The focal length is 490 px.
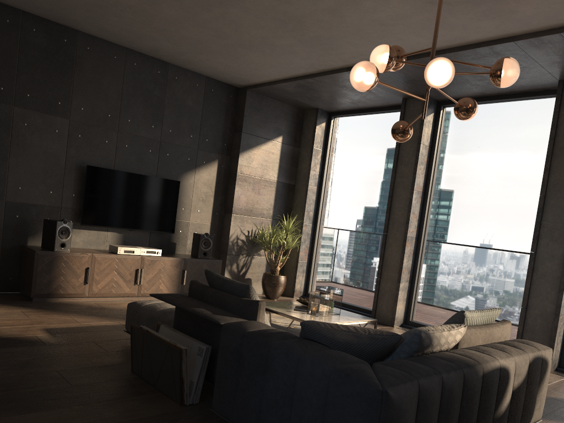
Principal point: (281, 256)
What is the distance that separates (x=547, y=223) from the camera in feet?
16.8

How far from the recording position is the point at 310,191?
7.70m

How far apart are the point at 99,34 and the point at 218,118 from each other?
75.1 inches

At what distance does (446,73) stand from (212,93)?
446 centimetres

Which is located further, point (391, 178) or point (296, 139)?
point (296, 139)

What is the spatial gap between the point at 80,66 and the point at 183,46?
1.21 metres

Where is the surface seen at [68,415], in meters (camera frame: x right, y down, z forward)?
(-1.15, 0.86, 2.62)

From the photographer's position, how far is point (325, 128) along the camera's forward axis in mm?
7737

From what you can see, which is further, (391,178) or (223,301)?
(391,178)

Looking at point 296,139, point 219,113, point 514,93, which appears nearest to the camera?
point 514,93

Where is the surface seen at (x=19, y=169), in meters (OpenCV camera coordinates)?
(-2.90, -0.96, 5.36)

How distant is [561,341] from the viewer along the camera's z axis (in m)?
5.10

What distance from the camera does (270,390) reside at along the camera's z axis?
7.79ft

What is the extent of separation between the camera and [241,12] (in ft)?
14.8

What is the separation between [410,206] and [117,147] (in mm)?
3785

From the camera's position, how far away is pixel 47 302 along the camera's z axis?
206 inches

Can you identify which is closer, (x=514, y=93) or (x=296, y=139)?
(x=514, y=93)

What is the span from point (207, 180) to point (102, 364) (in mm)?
3978

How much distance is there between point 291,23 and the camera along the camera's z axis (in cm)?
463

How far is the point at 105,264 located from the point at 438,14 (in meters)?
4.23

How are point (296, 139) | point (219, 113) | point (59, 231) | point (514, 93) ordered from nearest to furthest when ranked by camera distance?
point (59, 231) < point (514, 93) < point (219, 113) < point (296, 139)

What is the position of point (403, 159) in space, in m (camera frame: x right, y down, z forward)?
(1.61, -1.28, 6.43)

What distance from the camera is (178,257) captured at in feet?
20.8
